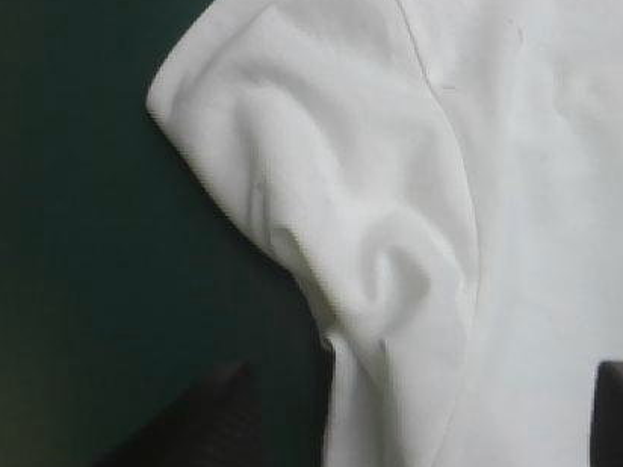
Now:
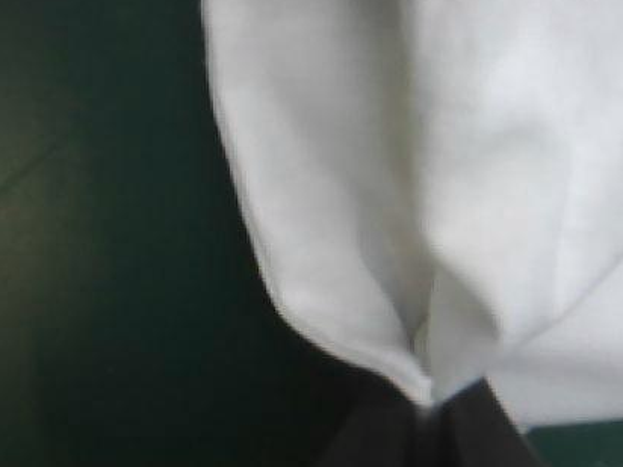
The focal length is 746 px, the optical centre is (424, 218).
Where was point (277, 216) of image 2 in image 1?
out of view
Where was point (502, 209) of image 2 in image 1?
out of view
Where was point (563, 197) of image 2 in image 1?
out of view
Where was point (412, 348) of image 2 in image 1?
out of view
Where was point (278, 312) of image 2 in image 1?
out of view
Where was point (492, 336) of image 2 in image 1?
out of view
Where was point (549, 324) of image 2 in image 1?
out of view
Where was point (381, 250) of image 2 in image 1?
out of view
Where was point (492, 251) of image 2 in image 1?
out of view
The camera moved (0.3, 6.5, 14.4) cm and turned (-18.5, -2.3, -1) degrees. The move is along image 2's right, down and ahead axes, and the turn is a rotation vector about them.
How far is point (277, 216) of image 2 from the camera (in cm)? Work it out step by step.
Match in image 1: out of view, so can't triangulate
Estimated depth: about 11.6 cm
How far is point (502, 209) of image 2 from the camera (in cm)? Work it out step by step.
Match in image 1: out of view, so can't triangulate
Estimated depth: about 11.5 cm
